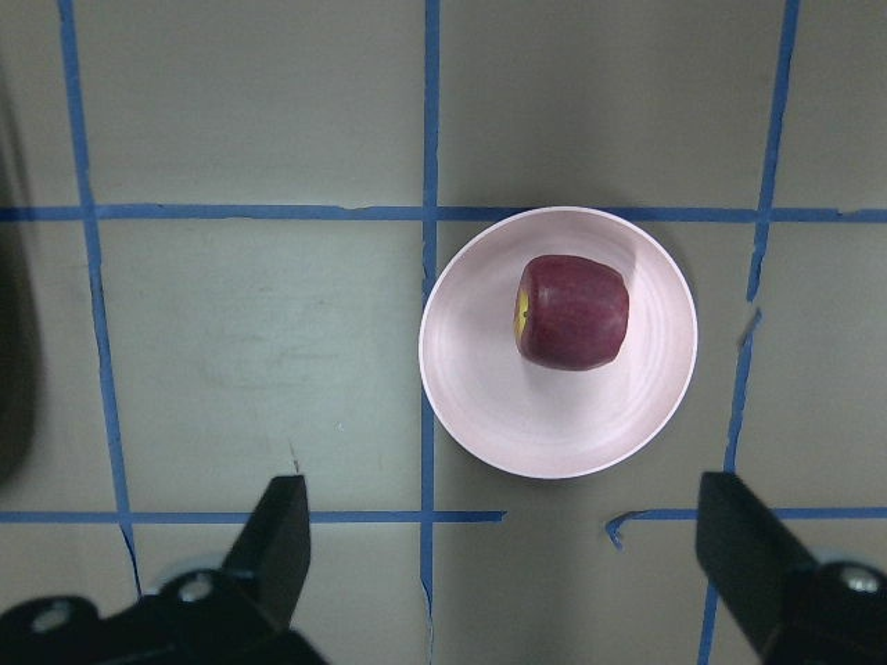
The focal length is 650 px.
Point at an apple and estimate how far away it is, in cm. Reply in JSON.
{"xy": [571, 305], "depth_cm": 39.9}
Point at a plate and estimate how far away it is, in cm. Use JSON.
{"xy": [537, 421], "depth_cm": 49.7}
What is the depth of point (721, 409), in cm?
50.4
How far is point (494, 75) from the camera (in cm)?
43.9
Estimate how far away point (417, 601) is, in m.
0.54
